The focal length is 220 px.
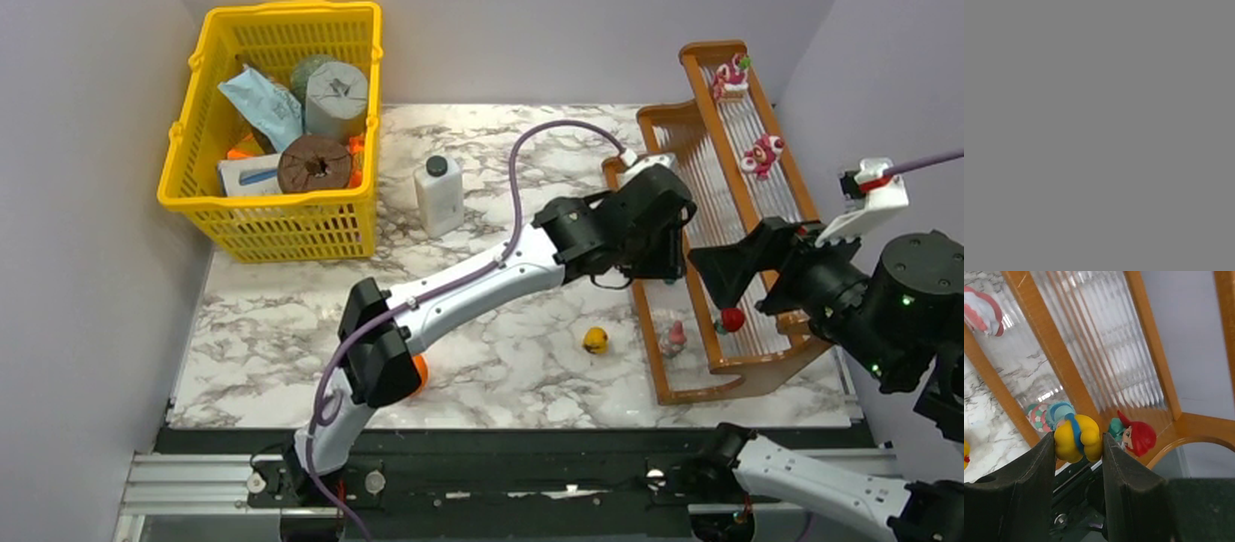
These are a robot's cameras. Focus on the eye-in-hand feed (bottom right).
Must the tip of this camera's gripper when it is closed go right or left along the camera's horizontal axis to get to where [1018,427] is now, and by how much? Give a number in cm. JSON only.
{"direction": "left", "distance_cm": 10.7}

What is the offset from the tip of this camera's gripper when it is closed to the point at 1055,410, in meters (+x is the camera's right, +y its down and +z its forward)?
(-0.021, -0.018, 0.023)

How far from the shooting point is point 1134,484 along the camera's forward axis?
2.58 inches

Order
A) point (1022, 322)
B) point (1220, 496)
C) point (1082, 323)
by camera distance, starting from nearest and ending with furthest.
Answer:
point (1220, 496), point (1022, 322), point (1082, 323)

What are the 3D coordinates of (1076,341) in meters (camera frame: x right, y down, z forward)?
(-0.040, -0.112, 0.382)

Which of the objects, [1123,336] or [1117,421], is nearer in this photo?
[1117,421]

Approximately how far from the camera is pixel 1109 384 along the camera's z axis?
1.452ft

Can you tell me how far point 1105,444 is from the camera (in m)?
0.120

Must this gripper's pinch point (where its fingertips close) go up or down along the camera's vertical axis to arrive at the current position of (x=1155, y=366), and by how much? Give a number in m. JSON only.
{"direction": "up", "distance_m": 0.072}

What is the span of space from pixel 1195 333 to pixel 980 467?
458 mm

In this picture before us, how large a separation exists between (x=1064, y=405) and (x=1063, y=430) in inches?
1.77

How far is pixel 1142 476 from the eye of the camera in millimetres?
75

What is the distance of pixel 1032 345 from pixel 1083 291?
0.138 m

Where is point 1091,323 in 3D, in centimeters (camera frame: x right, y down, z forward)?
(-1.5, -15.0, 40.0)

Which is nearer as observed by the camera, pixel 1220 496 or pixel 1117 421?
pixel 1220 496

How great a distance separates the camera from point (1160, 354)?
0.923 feet

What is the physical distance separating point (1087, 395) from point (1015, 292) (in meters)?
0.110

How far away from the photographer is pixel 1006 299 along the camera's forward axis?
1.016 feet

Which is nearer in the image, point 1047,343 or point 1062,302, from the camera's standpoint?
point 1047,343

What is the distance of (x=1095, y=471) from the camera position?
0.451 m

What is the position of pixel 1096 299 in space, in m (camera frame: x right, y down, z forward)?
(-0.005, -0.195, 0.402)

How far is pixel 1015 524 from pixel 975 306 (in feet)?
0.780

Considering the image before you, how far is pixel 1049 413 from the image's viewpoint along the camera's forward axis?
169 mm

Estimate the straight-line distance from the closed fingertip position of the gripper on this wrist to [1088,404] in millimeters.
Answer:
82

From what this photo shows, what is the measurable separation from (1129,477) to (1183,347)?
1.534 feet

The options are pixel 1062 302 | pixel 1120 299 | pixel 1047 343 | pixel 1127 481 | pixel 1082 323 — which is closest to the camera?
pixel 1127 481

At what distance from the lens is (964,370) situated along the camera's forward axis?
0.290 meters
